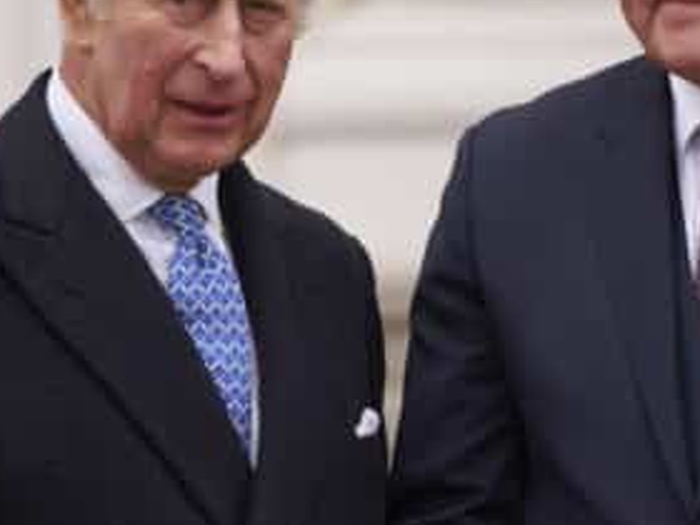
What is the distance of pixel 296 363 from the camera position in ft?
16.3

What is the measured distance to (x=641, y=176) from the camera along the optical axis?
5255 millimetres

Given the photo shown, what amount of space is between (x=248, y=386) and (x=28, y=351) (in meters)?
0.24

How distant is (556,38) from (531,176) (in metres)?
4.49

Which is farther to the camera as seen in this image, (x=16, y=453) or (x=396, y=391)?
(x=396, y=391)

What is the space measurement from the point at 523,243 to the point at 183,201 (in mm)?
444

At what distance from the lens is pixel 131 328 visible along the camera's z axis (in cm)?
478

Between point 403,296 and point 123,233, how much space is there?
13.0ft

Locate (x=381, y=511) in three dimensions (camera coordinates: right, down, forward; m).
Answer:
(0.02, 0.19, 5.14)

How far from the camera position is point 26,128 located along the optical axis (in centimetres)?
489

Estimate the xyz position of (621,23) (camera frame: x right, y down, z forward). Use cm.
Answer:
(41, -36, 985)

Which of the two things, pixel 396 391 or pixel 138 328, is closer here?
pixel 138 328

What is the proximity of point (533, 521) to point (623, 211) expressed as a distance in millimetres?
257

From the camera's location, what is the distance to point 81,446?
4.70 m

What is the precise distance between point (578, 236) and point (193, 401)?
58 centimetres

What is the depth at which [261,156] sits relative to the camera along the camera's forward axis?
988cm

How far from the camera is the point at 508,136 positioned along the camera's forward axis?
542cm

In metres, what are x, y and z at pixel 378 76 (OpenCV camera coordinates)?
(0.04, -0.27, 9.72)

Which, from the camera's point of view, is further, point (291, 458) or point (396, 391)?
point (396, 391)

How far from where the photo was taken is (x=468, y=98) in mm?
9646

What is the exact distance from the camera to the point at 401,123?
31.7ft
